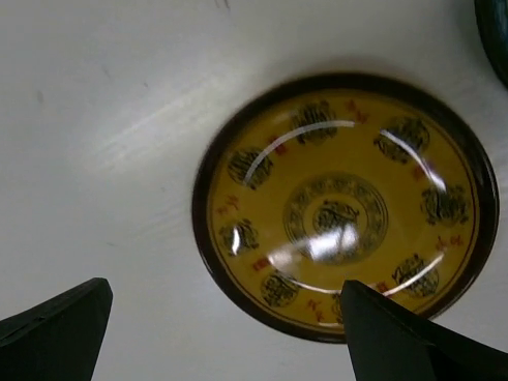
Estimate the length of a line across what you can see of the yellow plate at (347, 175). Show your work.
True span ≈ 15.4 cm
Edges: (199, 247), (488, 162)
Span in pixels = √((488 − 199)² + (247 − 162)²) = 301 px
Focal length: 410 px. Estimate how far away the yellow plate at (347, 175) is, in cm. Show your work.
Distance = focal length × true span / span in pixels = 410 × 15.4 / 301 = 21.0 cm
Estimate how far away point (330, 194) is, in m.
0.216
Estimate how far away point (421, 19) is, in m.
0.174
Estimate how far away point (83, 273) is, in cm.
28.8
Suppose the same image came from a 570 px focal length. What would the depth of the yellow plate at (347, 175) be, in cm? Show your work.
Distance = focal length × true span / span in pixels = 570 × 15.4 / 301 = 29.2 cm
